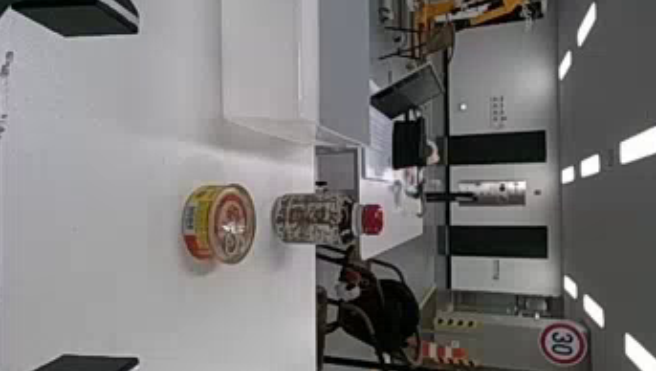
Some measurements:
From the viewpoint of this photo, point x=48, y=134 is 0.27 m away.
As the crow flies, point x=528, y=230 to point x=48, y=134 is 8.41 m.
Point x=528, y=230 sits 7.63 m from the camera.
Between point x=108, y=140 and point x=498, y=347, the greater distance from the camera belongs to point x=498, y=347.
Comparing point x=375, y=201 and point x=536, y=297, the more distant object is point x=536, y=297.
From where the picture was taken, point x=532, y=343 is about 6.88 m away.
The real-world distance between point x=536, y=297 and point x=375, y=201 is approximately 7.55 m.
